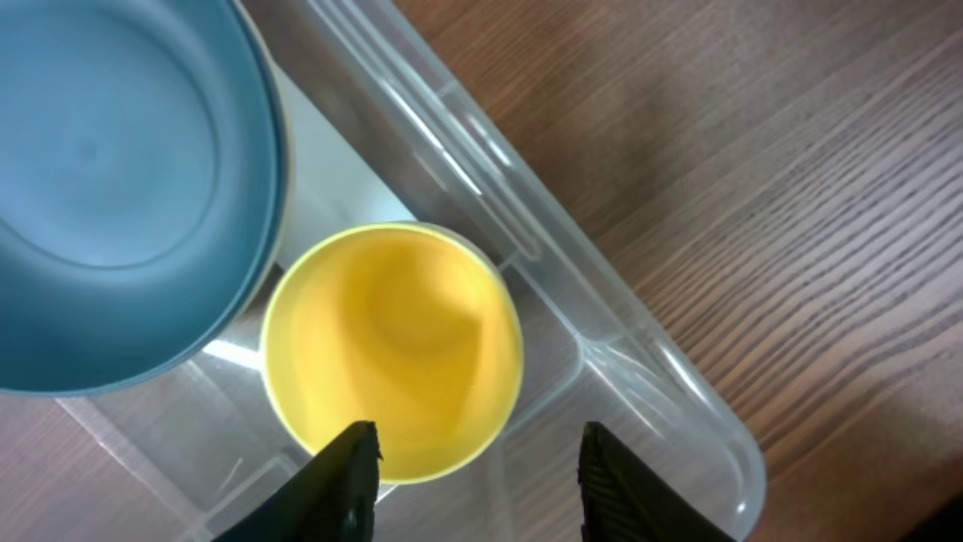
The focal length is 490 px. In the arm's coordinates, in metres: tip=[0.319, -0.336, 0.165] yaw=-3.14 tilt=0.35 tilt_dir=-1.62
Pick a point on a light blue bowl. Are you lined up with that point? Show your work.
Light blue bowl: pixel (145, 148)
Where the gripper would land: (475, 300)
Offset right in the picture ≈ -0.158 m
Offset up in the picture ≈ 0.076 m
Picture right, in the arm's axes = (cos(yaw), sin(yaw)) = (cos(-3.14), sin(-3.14)) = (-1.000, -0.002)
Picture up, in the arm's axes = (-sin(yaw), cos(yaw)) = (0.002, -1.000)
Move = offset right × picture right + offset up × picture up = -0.158 × (-1.000, -0.002) + 0.076 × (0.002, -1.000) = (0.158, -0.076) m
Target = tip + move = (0.319, -0.336) + (0.158, -0.076) = (0.477, -0.412) m
Distance to move = √(0.158² + (-0.076)²) = 0.175 m
Lined up (within 0.02 m)? 0.175 ≥ 0.02, so no
